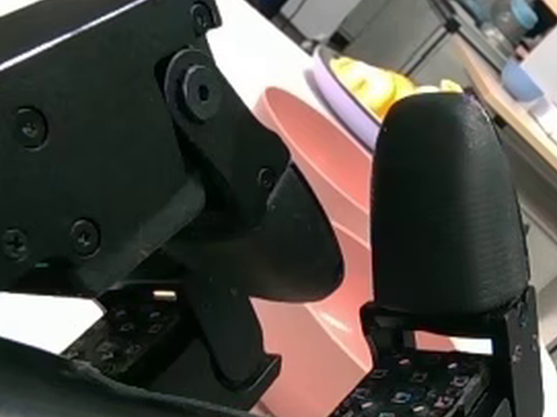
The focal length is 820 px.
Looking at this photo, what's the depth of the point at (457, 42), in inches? 72.7 inches
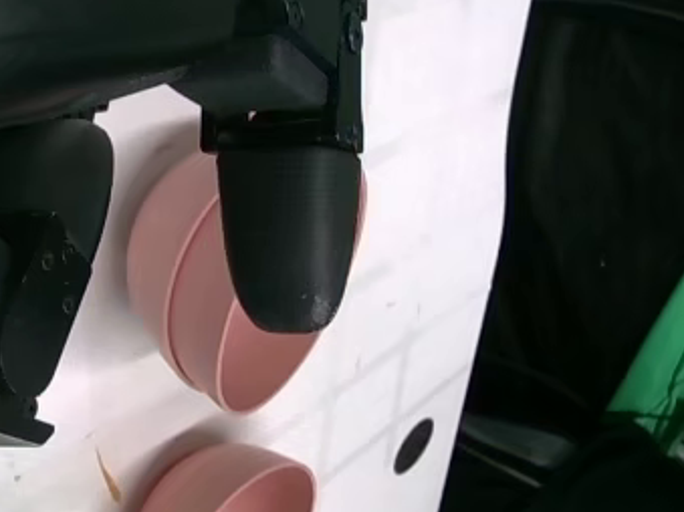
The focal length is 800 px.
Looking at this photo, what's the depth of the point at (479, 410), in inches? 43.6 inches
